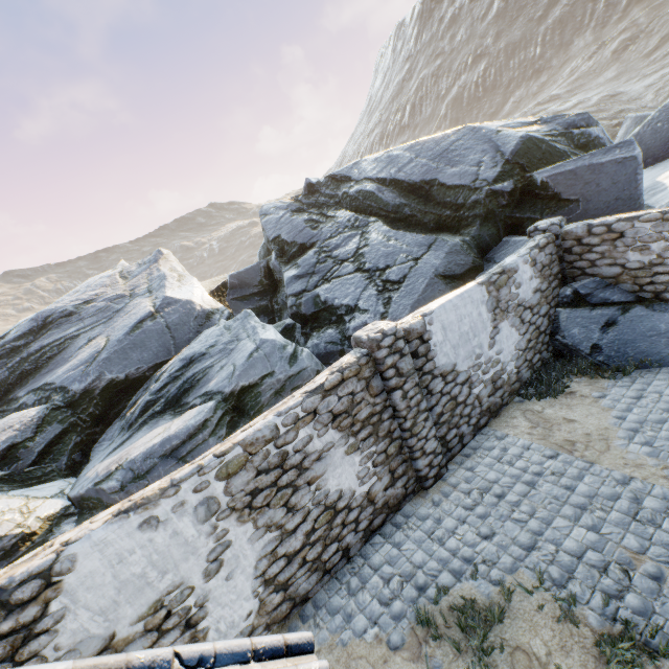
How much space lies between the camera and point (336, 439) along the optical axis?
5.30 metres

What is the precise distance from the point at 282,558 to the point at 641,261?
363 inches

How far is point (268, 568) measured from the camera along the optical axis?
4.84 meters

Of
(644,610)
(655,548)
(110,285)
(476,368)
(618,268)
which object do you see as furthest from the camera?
(110,285)

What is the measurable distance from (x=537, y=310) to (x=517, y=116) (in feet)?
165

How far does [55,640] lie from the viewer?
11.8 ft

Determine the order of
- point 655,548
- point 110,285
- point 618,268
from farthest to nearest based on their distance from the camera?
point 110,285
point 618,268
point 655,548

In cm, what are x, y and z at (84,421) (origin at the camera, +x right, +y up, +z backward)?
(-814, -284, -1088)

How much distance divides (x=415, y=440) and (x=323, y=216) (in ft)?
34.6

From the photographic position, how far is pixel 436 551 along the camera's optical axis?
5.21m

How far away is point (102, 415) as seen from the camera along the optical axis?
37.3ft

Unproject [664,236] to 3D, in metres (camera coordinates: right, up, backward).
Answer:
(6.73, 2.00, -6.83)

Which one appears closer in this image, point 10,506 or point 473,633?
point 473,633

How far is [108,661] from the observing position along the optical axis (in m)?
1.42

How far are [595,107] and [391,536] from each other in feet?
142

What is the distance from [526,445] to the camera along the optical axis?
6.43m

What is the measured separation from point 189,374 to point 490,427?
8.00 meters

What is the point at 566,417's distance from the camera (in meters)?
6.71

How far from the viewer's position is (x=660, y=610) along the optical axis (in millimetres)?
3709

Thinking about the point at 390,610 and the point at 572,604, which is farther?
the point at 390,610

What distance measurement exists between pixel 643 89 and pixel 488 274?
4042 centimetres

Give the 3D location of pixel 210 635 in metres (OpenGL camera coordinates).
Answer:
(-1.66, -4.02, -4.47)

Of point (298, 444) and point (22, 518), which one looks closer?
point (298, 444)
